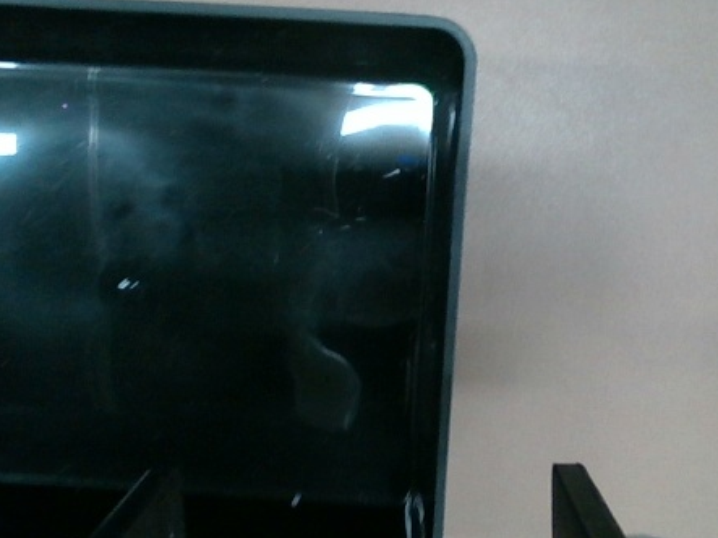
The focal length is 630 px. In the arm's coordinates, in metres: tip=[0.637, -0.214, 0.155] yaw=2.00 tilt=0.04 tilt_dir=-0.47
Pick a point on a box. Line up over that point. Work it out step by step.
Box: pixel (175, 221)
Going straight down, the gripper lands at: (394, 321)
Error right in the picture ~ -0.110 m
Error up in the picture ~ 0.053 m
Picture right, in the arm's axes = (cos(yaw), sin(yaw)) = (cos(2.00), sin(2.00)) = (-0.416, 0.909)
Picture up, in the arm's axes = (-sin(yaw), cos(yaw)) = (-0.909, -0.416)
Move = error right * picture right + error up * picture up = -0.110 * (-0.416, 0.909) + 0.053 * (-0.909, -0.416) = (-0.002, -0.122) m
Goal = tip + move = (0.637, -0.214) + (-0.002, -0.122) = (0.635, -0.336) m
Length of the move = sqrt((-0.002)**2 + (-0.122)**2) = 0.122 m
Lined up before moving (within 0.02 m)? 0.122 >= 0.02, so no
